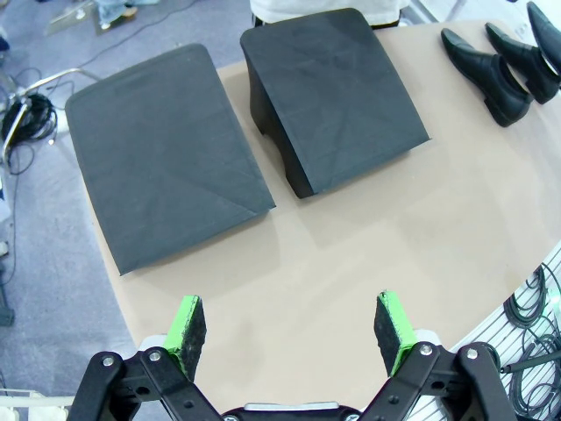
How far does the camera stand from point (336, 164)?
0.41 metres

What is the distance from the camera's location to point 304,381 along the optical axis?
0.39m

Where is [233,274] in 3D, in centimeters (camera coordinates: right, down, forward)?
(-6.3, 8.3, 42.5)

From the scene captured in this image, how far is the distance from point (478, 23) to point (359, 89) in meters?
0.61

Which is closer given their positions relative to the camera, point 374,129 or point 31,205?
point 374,129

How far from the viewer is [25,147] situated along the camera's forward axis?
4.361 ft

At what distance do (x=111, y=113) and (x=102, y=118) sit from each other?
0.01m

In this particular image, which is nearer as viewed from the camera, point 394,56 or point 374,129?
point 374,129

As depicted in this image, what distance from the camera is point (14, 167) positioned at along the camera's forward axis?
129.4 cm

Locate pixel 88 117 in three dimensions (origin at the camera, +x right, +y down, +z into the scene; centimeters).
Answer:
(-24.7, -12.5, 34.5)

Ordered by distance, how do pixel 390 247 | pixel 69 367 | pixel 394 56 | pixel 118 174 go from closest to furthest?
pixel 118 174 → pixel 390 247 → pixel 394 56 → pixel 69 367

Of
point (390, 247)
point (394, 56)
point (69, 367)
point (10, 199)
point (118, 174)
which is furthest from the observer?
point (10, 199)

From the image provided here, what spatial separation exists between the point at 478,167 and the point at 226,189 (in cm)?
46.2

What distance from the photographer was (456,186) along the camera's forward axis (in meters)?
0.50

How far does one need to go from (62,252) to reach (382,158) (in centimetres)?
141.3

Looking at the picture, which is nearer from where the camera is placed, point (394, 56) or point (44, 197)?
point (394, 56)

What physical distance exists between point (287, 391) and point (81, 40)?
7.398 feet

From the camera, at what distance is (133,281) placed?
0.41 m

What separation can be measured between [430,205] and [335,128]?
0.21 metres

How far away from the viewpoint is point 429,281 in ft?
1.47

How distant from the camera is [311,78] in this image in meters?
0.41

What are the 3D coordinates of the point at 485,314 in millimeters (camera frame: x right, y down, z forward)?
(348, 170, 439)

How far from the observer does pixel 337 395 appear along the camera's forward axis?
1.279 ft
